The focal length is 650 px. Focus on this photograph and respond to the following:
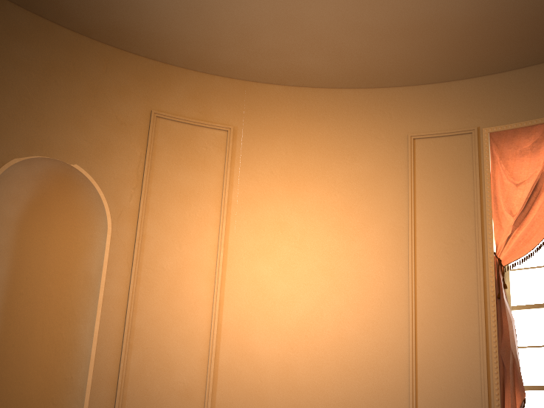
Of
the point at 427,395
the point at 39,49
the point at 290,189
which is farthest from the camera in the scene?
the point at 290,189

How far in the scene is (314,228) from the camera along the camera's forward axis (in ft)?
18.0

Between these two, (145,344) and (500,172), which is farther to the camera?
(500,172)

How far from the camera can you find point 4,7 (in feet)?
16.6

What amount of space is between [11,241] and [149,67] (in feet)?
6.06

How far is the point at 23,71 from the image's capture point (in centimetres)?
503

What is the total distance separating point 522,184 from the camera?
5155mm

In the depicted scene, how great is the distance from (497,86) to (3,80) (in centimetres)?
391

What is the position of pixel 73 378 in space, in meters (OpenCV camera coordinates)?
(-1.48, 1.29, 4.78)

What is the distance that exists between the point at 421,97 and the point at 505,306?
1996mm

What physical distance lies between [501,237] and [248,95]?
2.47 metres

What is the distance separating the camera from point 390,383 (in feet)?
16.2

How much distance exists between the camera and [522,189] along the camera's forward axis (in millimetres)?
5153

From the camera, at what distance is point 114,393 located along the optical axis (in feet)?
15.4

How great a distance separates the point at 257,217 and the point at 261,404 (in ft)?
5.03

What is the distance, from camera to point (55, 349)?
4.92 m

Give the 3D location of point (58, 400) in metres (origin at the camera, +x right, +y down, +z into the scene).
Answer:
(-1.58, 1.45, 4.76)

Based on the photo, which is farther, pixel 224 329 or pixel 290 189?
pixel 290 189

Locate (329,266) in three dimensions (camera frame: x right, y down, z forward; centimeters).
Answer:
(47, 52, 535)

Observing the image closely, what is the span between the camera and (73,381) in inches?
188

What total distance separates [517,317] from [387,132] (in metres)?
1.89

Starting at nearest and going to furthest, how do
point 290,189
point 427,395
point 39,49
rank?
point 427,395
point 39,49
point 290,189
